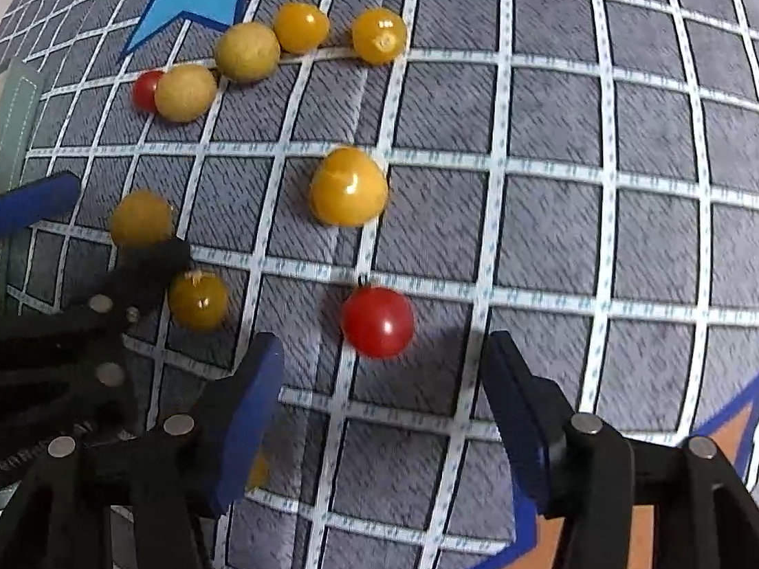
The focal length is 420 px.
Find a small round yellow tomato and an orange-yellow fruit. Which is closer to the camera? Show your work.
Small round yellow tomato: pixel (301, 27), depth ~ 14.6 cm
Orange-yellow fruit: pixel (347, 195), depth ~ 12.2 cm
Depths: 12.2 < 14.6
Closer: orange-yellow fruit
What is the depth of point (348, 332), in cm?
11.9
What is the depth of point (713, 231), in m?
0.113
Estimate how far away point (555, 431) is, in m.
0.073
